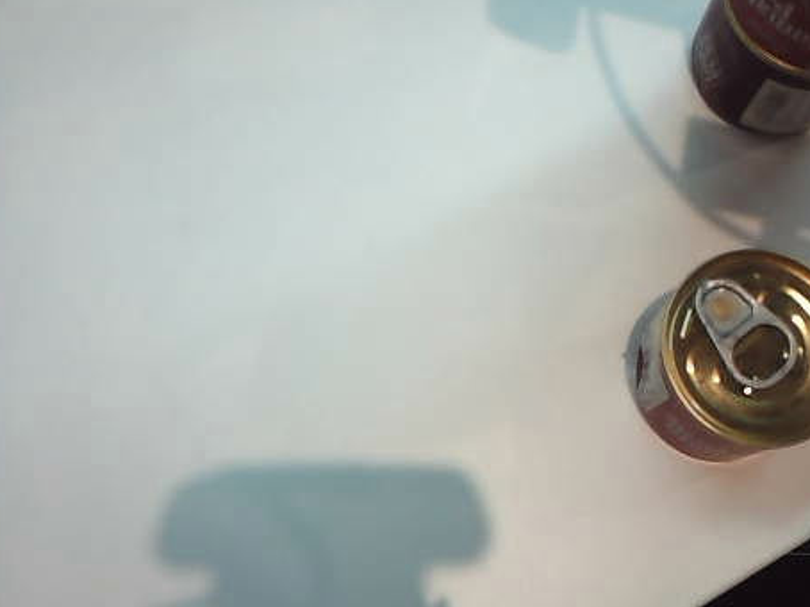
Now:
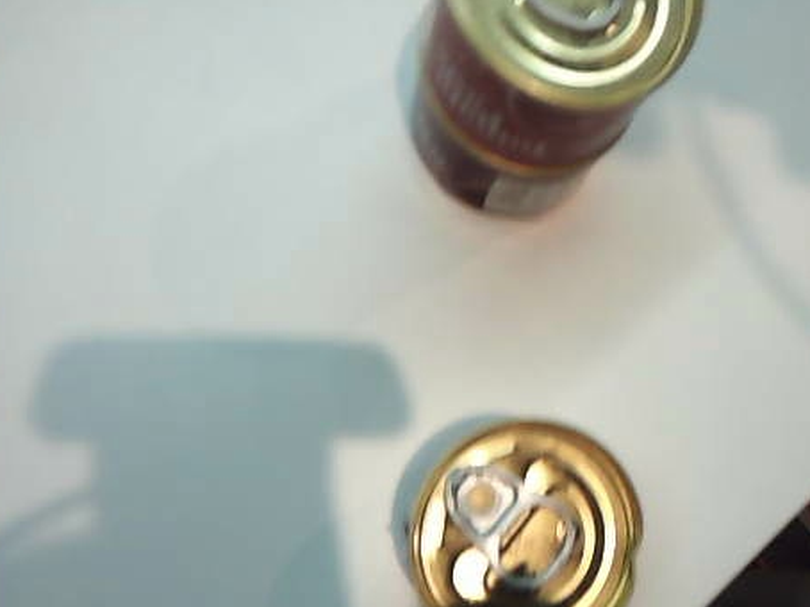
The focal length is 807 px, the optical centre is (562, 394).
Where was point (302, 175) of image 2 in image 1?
[596, 73]
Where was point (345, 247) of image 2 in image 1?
[620, 131]
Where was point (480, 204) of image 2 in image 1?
[735, 113]
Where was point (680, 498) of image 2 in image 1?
out of view
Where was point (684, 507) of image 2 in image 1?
out of view
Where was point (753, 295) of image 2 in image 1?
out of view
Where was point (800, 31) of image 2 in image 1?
out of view
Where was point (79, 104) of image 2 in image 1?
out of view
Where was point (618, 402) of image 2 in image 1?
out of view
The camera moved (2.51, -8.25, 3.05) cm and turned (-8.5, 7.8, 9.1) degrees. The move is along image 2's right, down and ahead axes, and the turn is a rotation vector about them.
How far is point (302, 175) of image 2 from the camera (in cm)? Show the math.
Same point in image 1: (596, 73)
Lens distortion: small
Corrected for the turn = (596, 73) rotated by (8.5, -7.8, -9.1) degrees = (419, -71)
Parallax in y = -71 - 175 = -246 px
Pixels from centre = -71 - 394 = -465 px
Depth = (focal length * move down - pixels from centre * move ahead) / parallax = (807 * (-8.25) - (-465) * 3.05) / (-246) = (-6657.75 - (-1418.25)) / (-246) = -5239.5 / (-246) = 21.3 cm
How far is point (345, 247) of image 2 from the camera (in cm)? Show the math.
Same point in image 1: (620, 131)
Lens distortion: small
Corrected for the turn = (620, 131) rotated by (8.5, -7.8, -9.1) degrees = (455, -7)
Parallax in y = -7 - 247 = -254 px
Pixels from centre = -7 - 394 = -401 px
Depth = (focal length * move down - pixels from centre * move ahead) / parallax = (807 * (-8.25) - (-401) * 3.05) / (-254) = (-6657.75 - (-1223.05)) / (-254) = -5434.7 / (-254) = 21.4 cm
